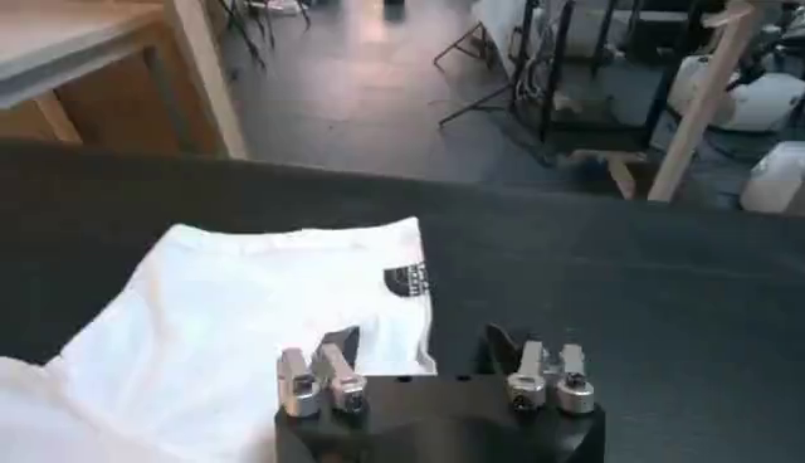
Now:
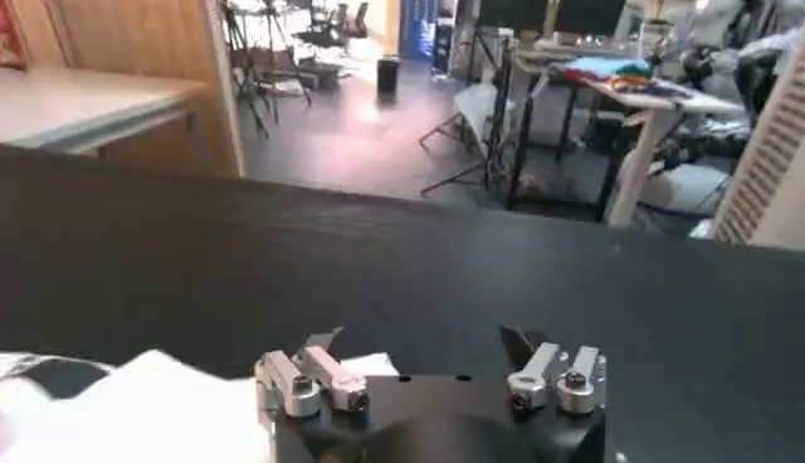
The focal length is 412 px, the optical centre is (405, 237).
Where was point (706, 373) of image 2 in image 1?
out of view
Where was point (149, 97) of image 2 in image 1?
[84, 29]
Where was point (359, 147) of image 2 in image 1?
[367, 73]
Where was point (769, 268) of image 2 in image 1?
out of view
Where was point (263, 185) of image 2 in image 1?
[212, 170]
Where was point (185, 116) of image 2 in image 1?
[141, 51]
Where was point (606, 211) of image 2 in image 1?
[652, 135]
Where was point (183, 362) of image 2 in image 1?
out of view
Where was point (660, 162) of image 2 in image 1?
[737, 73]
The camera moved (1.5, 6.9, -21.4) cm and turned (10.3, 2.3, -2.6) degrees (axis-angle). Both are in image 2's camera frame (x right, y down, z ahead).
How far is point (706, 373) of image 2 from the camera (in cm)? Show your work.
Match in image 1: out of view, so can't triangulate
Depth ≈ 31.5 cm
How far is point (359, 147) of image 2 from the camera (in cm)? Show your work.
Match in image 1: (367, 73)
Lens distortion: small
Corrected for the turn = (367, 73) rotated by (-10.3, -2.3, 2.6) degrees = (358, 152)
Shift in y = 152 - 147 = 5 px, too small to triangulate
Depth ≈ 336.1 cm
